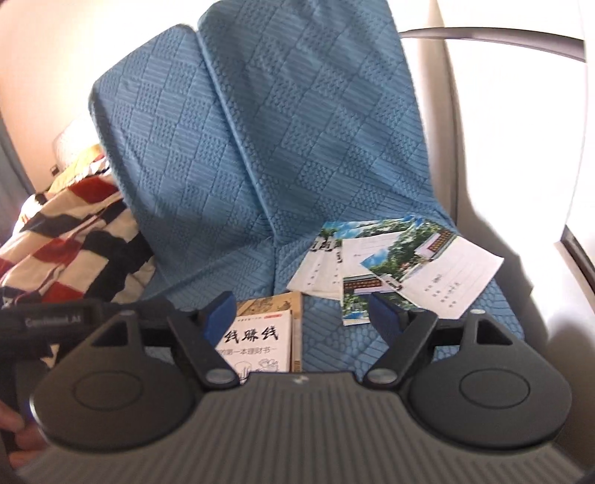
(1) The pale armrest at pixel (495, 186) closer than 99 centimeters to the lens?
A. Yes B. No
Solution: A
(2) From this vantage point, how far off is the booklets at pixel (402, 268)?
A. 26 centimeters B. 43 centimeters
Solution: B
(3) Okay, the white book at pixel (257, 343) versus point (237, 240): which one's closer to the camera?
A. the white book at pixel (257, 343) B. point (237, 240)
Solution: A
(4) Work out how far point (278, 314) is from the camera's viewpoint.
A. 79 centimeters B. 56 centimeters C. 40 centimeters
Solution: C
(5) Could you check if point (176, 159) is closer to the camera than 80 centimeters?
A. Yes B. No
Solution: A
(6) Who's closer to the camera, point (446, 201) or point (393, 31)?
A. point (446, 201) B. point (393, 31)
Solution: B
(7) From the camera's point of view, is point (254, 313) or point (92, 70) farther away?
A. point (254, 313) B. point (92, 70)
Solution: B
